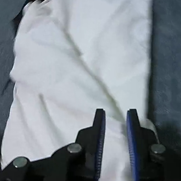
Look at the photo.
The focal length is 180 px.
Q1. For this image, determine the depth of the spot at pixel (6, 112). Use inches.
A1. about 13.1 inches

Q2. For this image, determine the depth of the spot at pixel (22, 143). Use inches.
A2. about 9.4 inches

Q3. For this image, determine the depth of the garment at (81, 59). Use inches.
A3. about 9.6 inches

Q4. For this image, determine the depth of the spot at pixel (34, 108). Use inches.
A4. about 9.7 inches

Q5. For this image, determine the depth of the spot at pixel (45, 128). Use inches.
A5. about 8.9 inches

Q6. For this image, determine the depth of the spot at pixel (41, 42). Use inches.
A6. about 10.7 inches

